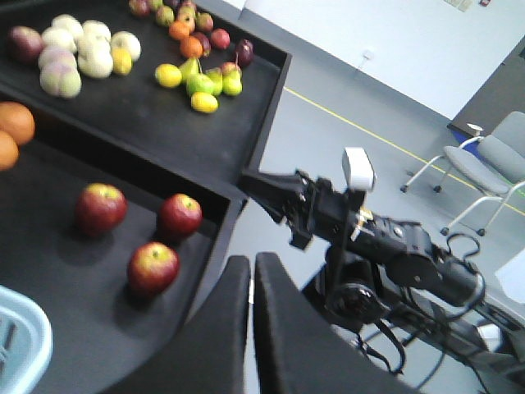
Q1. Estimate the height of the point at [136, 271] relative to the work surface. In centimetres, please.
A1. Its height is 5.4cm.

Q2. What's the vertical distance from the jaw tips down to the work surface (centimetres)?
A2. The drop is 44.2cm.

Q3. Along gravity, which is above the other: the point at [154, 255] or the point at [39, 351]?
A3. It's the point at [39, 351].

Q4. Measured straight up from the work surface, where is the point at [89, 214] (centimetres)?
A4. It's 5.6cm up.

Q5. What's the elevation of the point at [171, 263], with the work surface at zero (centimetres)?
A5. It's 7.3cm up.

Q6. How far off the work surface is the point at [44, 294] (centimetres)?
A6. It's 0.0cm up.

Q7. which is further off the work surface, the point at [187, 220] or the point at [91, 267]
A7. It's the point at [187, 220].

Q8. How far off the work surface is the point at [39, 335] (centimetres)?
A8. It's 13.5cm up.

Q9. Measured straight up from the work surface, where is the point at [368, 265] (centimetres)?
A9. It's 23.1cm up.

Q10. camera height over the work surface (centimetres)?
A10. It's 52.8cm up.

